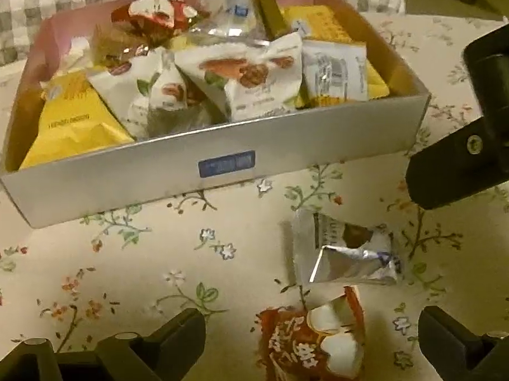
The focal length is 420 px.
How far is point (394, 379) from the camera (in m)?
0.180
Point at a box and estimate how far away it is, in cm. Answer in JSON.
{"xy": [65, 189], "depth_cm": 19.5}
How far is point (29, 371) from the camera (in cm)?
7.4
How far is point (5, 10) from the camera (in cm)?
26.8
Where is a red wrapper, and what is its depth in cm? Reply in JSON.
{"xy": [316, 346], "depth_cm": 15.3}
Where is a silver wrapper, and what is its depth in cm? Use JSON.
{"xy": [332, 250], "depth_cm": 19.6}
